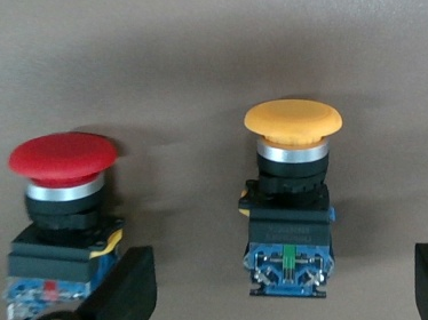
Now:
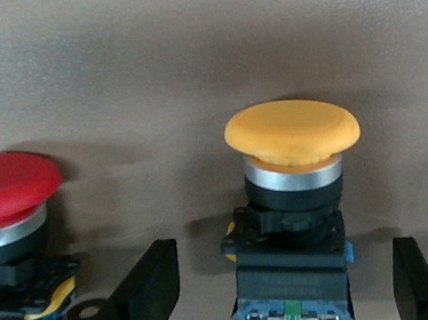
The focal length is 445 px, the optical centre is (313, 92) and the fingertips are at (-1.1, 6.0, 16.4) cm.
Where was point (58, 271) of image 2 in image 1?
[109, 225]
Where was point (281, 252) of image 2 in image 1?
[282, 209]
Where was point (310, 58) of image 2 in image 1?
[308, 68]
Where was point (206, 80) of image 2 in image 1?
[228, 82]
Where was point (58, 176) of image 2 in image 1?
[113, 152]
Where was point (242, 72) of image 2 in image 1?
[255, 77]
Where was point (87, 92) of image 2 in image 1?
[136, 88]
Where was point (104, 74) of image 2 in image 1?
[150, 76]
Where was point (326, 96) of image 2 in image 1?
[319, 97]
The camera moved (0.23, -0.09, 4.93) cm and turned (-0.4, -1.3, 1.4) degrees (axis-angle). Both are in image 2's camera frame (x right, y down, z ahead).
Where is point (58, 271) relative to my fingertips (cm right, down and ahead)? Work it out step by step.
Same point in image 1: (109, 225)
Lens distortion: small
Corrected for the turn = (109, 225) rotated by (0.4, 1.3, -1.4) degrees = (125, 225)
Parallax in x = 125 - 58 = 67 px
Pixels from centre = 125 - 313 = -188 px
Depth = (focal length * move right - pixels from centre * move ahead) / parallax = (445 * 0.23 - (-188) * 4.93) / 67 = (102.35 - (-926.84)) / 67 = 1029.19 / 67 = 15.4 cm
Right of the camera ~ -9.0 cm
Down from the camera ~ 6.3 cm
Offset = (right, down, depth) - fingertips = (-9.0, 6.3, 15.4) - (-1.1, 6.0, 16.4) = (-7.9, 0.3, -1.0) cm
Is that point where the fingertips would close? no
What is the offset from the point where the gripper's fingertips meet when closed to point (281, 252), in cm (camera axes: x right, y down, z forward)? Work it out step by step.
Same point in image 1: (282, 209)
Lens distortion: small
Corrected for the turn = (282, 209) rotated by (0.4, 1.3, -1.4) degrees = (295, 206)
Parallax in y = 206 - 252 = -46 px
Pixels from centre = 206 - 92 = 114 px
Depth = (focal length * move down - pixels from centre * move ahead) / parallax = (445 * (-0.09) - 114 * 4.93) / (-46) = (-40.05 - 562.02) / (-46) = -602.07 / (-46) = 13.1 cm
Right of the camera = (x - centre x) * depth / focal length = (281 - 313) * 13.1 / 445 = -0.9 cm
Down from the camera = (y - centre y) * depth / focal length = (252 - 92) * 13.1 / 445 = 4.7 cm
Offset = (right, down, depth) - fingertips = (-0.9, 4.7, 13.1) - (-1.1, 6.0, 16.4) = (0.2, -1.3, -3.3) cm
Is that point where the fingertips would close? maybe
